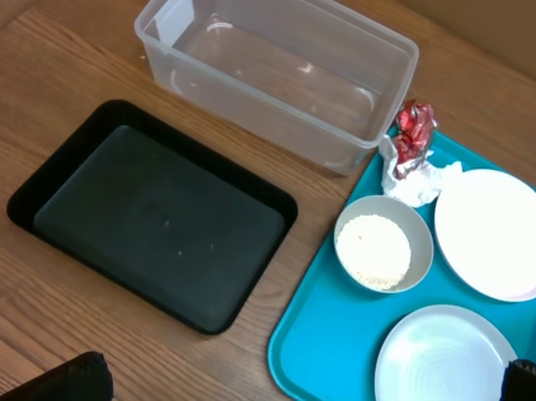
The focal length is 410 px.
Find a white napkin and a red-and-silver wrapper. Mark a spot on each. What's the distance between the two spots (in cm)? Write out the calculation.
White napkin: pixel (417, 189), depth ≈ 53.7 cm
Red-and-silver wrapper: pixel (414, 116), depth ≈ 55.4 cm
Gap across the image ≈ 10.1 cm
Depth gap = 55.4 - 53.7 = 1.7 cm
Straight-line distance = sqrt(gap across the image^2 + depth gap^2) = sqrt(10.1^2 + 1.7^2) = 10.2 cm
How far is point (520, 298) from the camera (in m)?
0.52
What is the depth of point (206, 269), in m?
0.48
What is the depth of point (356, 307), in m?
0.49
